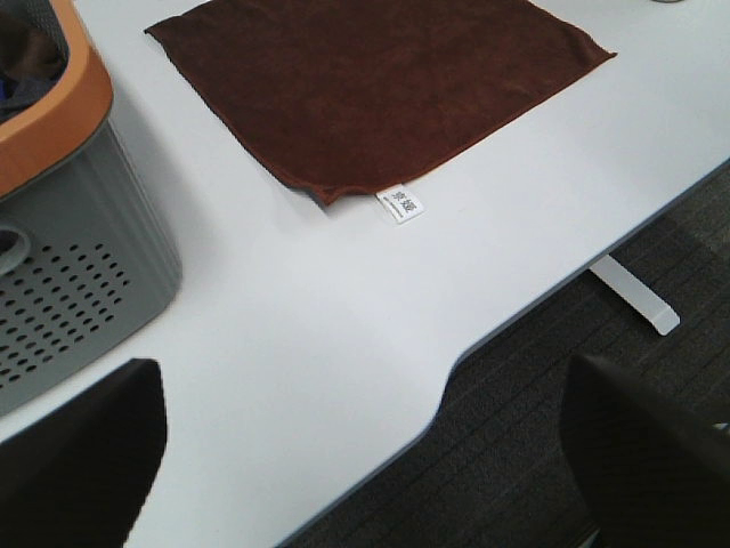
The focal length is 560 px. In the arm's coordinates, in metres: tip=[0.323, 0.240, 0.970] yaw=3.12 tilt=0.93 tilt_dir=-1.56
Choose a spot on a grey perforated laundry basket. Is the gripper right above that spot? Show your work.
Grey perforated laundry basket: pixel (89, 265)
Going straight down, the gripper lands at: (369, 531)
Error right in the image ≈ -0.157 m
Error up in the image ≈ 0.127 m
Image right, in the arm's axes = (cos(yaw), sin(yaw)) = (cos(3.12), sin(3.12)) = (-1.000, 0.022)
Image up, in the arm's axes = (-sin(yaw), cos(yaw)) = (-0.022, -1.000)
Move = error right × image right + error up × image up = -0.157 × (-1.000, 0.022) + 0.127 × (-0.022, -1.000) = (0.154, -0.130) m
Goal = tip + move = (0.323, 0.240) + (0.154, -0.130) = (0.477, 0.110) m
Length of the move = √(0.154² + (-0.130)²) = 0.202 m
Lined up (within 0.02 m)? 0.202 ≥ 0.02, so no
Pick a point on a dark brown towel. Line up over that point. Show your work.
Dark brown towel: pixel (350, 96)
Going straight down, the gripper lands at: (369, 531)
Error right in the image ≈ -0.015 m
Error up in the image ≈ 0.362 m
Image right, in the arm's axes = (cos(yaw), sin(yaw)) = (cos(3.12), sin(3.12)) = (-1.000, 0.022)
Image up, in the arm's axes = (-sin(yaw), cos(yaw)) = (-0.022, -1.000)
Move = error right × image right + error up × image up = -0.015 × (-1.000, 0.022) + 0.362 × (-0.022, -1.000) = (0.007, -0.362) m
Goal = tip + move = (0.323, 0.240) + (0.007, -0.362) = (0.330, -0.122) m
Length of the move = √(0.007² + (-0.362)²) = 0.362 m
Lined up already (within 0.02 m)? 0.362 ≥ 0.02, so no
